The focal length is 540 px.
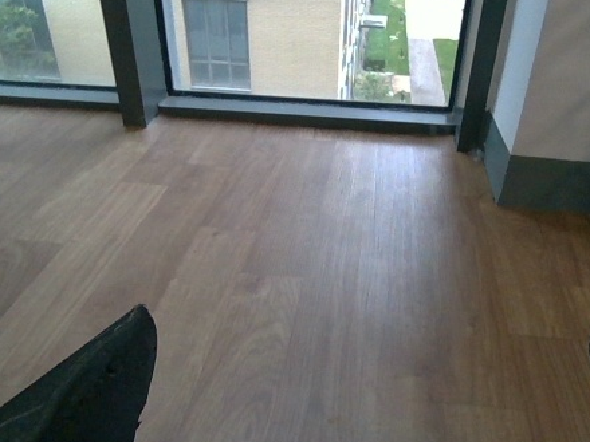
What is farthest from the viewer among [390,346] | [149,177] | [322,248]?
[149,177]

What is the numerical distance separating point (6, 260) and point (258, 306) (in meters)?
0.480

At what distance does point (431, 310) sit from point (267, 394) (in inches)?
11.55

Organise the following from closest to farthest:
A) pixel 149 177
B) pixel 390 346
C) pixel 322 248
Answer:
1. pixel 390 346
2. pixel 322 248
3. pixel 149 177

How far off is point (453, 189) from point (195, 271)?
1.935 ft

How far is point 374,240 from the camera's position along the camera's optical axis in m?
0.998

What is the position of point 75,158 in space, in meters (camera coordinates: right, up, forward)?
(-0.531, 0.152, 1.316)

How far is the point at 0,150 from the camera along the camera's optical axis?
1355 mm

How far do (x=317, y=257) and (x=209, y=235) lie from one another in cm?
21.5

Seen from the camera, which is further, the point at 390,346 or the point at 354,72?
the point at 354,72

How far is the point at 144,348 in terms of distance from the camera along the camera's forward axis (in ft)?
0.316

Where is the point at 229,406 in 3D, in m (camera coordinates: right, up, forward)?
(-0.083, -0.239, 0.695)

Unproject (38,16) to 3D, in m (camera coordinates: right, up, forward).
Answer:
(-0.740, 0.590, 1.555)

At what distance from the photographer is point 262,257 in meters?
0.960

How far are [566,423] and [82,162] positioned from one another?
1.133 m

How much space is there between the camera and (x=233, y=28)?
4.830ft

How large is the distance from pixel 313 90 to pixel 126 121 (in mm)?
523

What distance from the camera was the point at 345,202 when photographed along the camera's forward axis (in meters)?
1.116

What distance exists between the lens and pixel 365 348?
769mm

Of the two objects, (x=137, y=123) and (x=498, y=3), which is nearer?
(x=498, y=3)

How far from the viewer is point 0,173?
4.107 ft

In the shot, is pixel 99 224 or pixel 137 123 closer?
pixel 99 224

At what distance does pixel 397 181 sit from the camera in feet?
3.914
